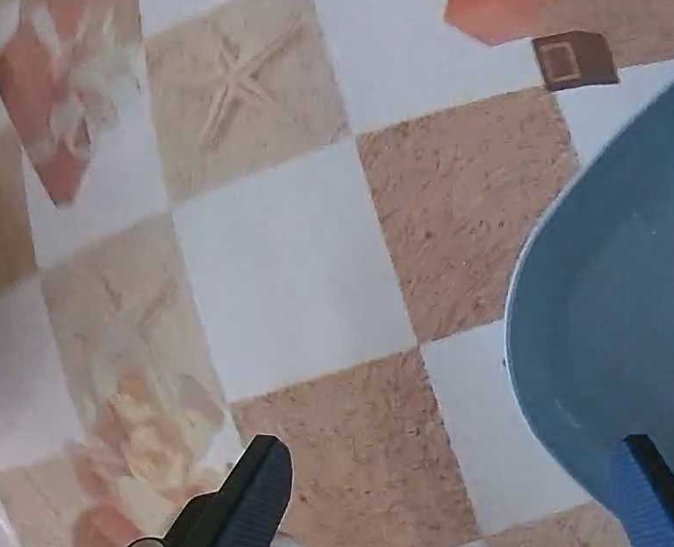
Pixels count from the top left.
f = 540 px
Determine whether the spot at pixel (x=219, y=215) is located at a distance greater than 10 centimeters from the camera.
yes
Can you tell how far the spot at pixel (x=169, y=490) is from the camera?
22.1 centimeters, roughly.
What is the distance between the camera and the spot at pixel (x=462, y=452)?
The spot at pixel (x=462, y=452) sits about 19.8 centimeters away.
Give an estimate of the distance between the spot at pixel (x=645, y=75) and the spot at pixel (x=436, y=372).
I get 15.2 centimeters.
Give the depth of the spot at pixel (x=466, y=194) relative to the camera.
The spot at pixel (x=466, y=194) sits about 20.1 centimeters away.
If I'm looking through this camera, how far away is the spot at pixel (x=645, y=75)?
The camera is 18.7 centimeters from the spot at pixel (x=645, y=75).
